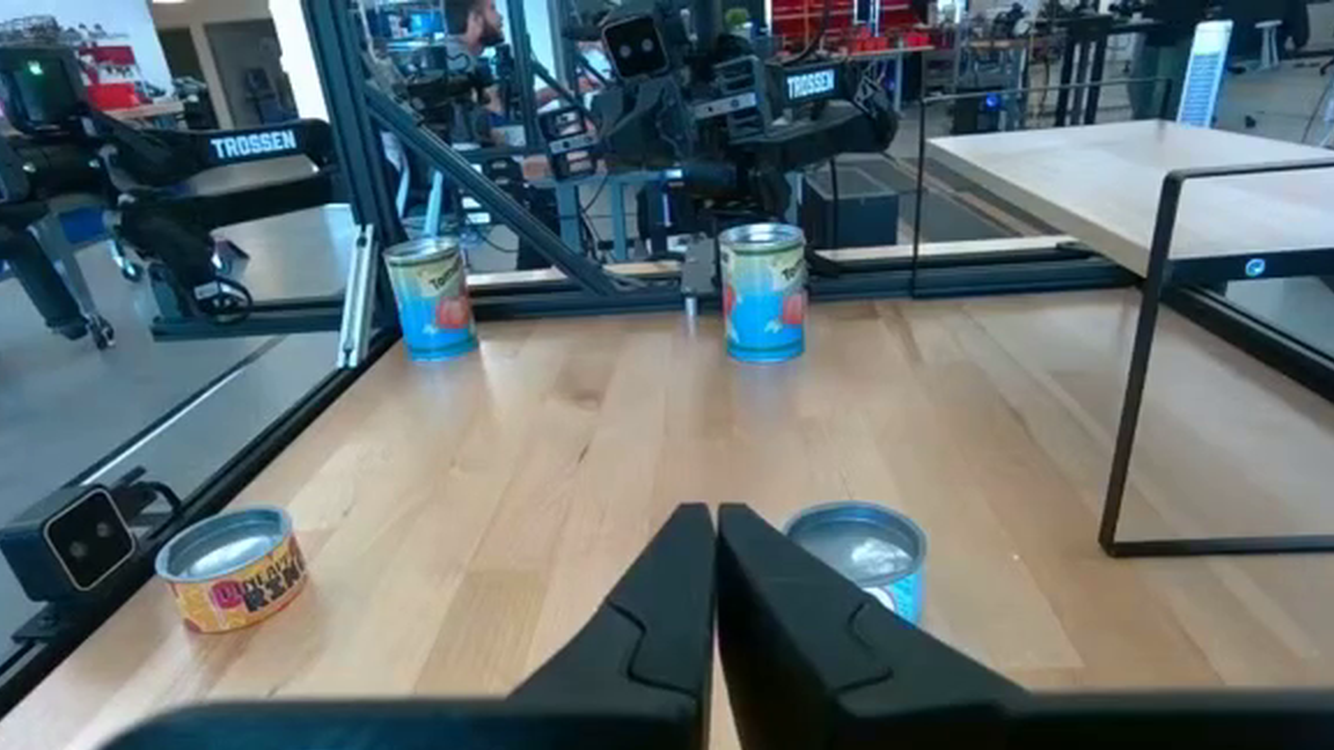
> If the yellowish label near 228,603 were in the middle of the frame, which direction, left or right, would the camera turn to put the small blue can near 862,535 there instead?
right
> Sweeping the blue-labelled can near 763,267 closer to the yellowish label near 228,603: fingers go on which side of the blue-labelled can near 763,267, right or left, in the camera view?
right
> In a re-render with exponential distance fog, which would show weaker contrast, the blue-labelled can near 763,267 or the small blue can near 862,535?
the blue-labelled can
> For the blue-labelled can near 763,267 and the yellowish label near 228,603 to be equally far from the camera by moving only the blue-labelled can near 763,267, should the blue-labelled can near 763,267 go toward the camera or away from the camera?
toward the camera
